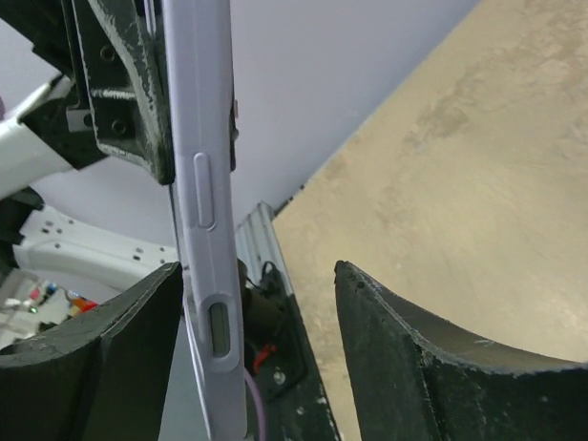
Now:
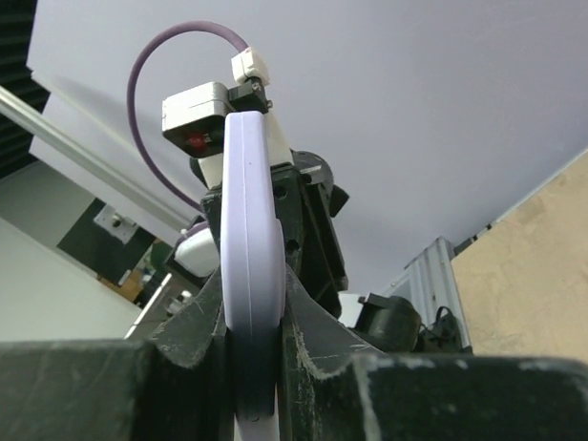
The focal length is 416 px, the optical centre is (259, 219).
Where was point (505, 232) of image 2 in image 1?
[316, 188]
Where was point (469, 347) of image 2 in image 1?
[292, 295]
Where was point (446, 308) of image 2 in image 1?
[270, 263]
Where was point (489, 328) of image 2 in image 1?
[308, 274]
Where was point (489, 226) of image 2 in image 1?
[302, 186]
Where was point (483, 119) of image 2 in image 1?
[292, 85]
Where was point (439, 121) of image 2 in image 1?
[253, 86]
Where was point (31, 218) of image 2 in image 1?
out of view
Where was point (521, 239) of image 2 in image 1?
[329, 192]
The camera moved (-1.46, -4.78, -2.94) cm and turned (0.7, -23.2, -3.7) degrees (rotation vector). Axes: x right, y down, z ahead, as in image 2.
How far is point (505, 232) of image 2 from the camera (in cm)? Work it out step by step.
In image 1: (316, 188)
Lens distortion: small
Without the rotation = (316, 188) rotated by (-0.7, 23.2, 3.7) degrees = (511, 199)
Parallax in y = 199 - 232 = -33 px
Pixels from centre = 199 - 219 = -20 px
Depth = (focal length * move down - pixels from centre * move ahead) / parallax = (416 * (-4.78) - (-20) * (-2.94)) / (-33) = (-1988.48 - 58.8) / (-33) = -2047.28 / (-33) = 62.0 cm
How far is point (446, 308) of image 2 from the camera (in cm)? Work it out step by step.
In image 1: (270, 263)
Lens distortion: small
Without the rotation = (270, 263) rotated by (-0.7, 23.2, 3.7) degrees = (447, 279)
Parallax in y = 279 - 308 = -29 px
Pixels from centre = 279 - 219 = 60 px
Depth = (focal length * move down - pixels from centre * move ahead) / parallax = (416 * (-4.78) - 60 * (-2.94)) / (-29) = (-1988.48 - (-176.4)) / (-29) = -1812.08 / (-29) = 62.5 cm
